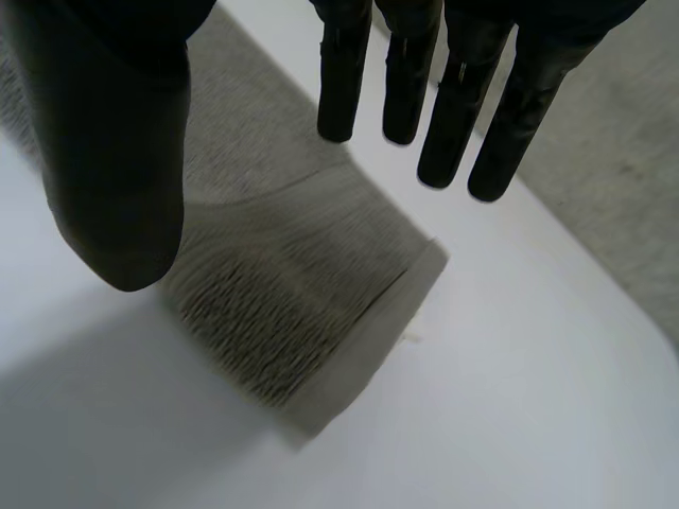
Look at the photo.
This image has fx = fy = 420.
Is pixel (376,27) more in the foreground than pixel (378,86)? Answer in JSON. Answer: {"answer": false}
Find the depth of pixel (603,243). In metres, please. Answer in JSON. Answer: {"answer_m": 0.590}
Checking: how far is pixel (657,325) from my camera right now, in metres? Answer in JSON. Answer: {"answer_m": 0.586}
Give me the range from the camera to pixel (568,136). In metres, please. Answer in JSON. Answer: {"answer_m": 0.568}
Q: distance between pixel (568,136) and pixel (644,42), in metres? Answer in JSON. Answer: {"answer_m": 0.127}
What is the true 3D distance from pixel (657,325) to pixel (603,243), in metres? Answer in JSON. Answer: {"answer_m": 0.138}
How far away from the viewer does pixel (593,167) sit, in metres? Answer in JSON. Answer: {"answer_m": 0.564}
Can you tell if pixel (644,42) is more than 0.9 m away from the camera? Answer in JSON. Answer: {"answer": false}
